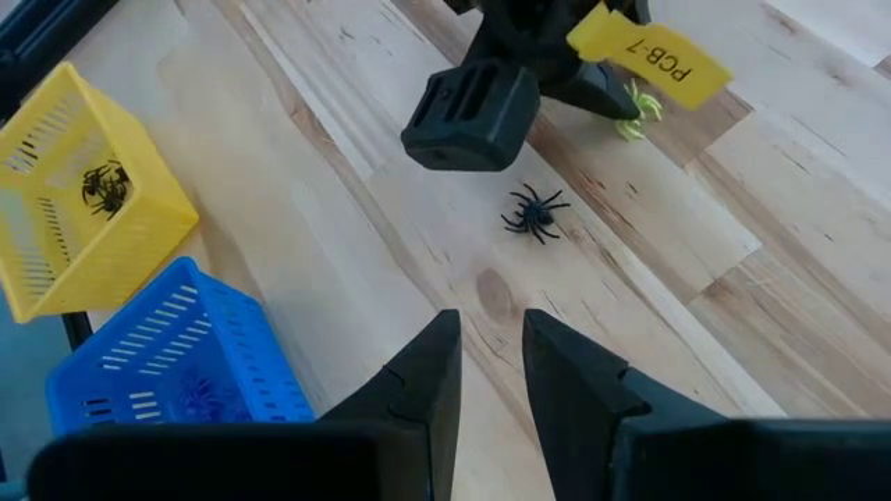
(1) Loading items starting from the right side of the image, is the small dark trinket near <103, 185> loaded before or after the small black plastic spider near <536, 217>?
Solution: After.
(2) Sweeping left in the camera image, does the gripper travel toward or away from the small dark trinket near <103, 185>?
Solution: Toward.
